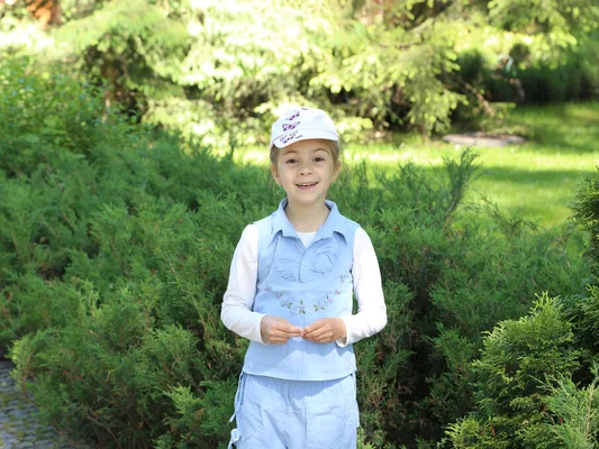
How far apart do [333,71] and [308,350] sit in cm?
1214

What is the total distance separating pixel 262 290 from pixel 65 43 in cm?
1154

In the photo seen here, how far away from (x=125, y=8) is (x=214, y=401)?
34.2 ft

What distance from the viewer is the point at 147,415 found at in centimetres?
406

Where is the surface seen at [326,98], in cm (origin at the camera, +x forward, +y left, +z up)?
(1547, -46, 213)

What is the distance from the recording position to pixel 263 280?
2.78 meters

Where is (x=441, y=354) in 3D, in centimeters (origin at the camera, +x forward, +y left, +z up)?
(372, -58, -53)

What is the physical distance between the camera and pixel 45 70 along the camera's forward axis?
12.5m

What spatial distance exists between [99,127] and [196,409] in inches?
209

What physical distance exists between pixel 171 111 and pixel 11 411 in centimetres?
998

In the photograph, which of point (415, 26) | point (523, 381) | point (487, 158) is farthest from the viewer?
point (415, 26)

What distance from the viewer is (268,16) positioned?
14.0 meters

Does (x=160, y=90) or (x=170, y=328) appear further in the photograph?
(x=160, y=90)

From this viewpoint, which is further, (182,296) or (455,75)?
(455,75)

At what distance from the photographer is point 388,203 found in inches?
203

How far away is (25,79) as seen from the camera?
9035 mm

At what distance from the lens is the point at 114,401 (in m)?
4.13

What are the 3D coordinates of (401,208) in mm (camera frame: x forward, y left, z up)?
(4275, -478, 76)

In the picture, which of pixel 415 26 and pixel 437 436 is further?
pixel 415 26

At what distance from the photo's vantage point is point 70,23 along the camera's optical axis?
1333cm

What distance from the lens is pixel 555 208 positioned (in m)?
9.48

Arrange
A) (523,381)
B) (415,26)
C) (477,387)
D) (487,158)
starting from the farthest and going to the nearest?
1. (415,26)
2. (487,158)
3. (477,387)
4. (523,381)

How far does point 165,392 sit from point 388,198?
7.27 ft
